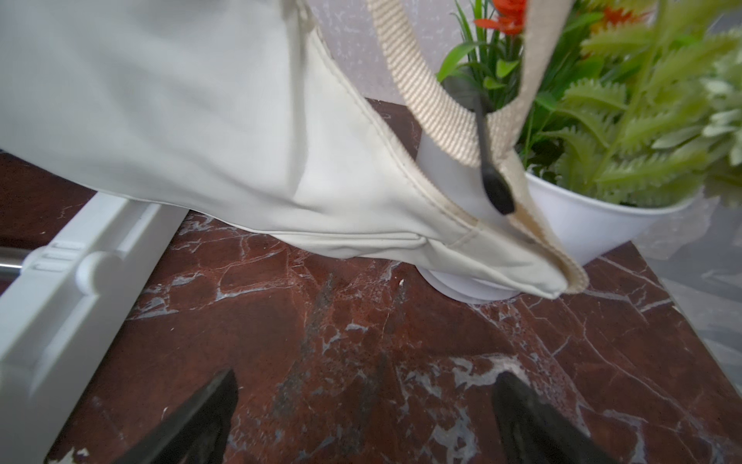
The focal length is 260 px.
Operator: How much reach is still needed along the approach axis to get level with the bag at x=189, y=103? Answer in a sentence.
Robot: The gripper's remaining advance to be level with the bag at x=189, y=103 is 2.3 inches.
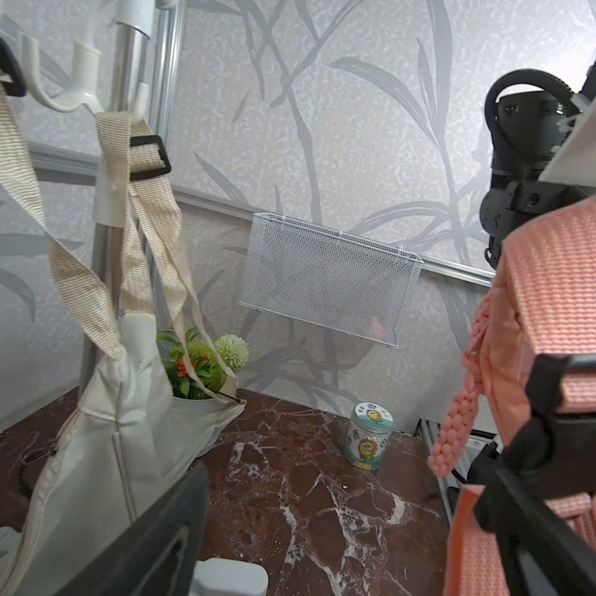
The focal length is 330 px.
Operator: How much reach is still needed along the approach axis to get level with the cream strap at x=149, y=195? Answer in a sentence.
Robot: The gripper's remaining advance to be level with the cream strap at x=149, y=195 is 8.5 inches.
